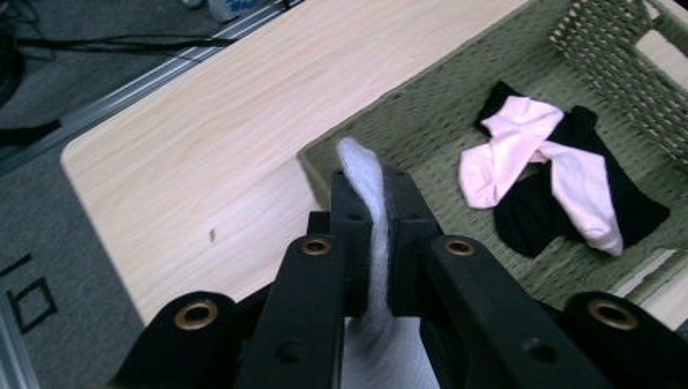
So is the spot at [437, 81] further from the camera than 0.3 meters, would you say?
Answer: yes
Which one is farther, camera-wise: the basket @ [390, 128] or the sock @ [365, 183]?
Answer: basket
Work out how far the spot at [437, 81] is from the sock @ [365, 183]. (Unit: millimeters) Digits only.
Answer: 296
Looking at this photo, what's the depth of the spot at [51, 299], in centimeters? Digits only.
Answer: 101.0
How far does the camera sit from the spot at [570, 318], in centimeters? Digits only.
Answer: 6.2
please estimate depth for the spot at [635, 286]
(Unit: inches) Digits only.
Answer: 12.2
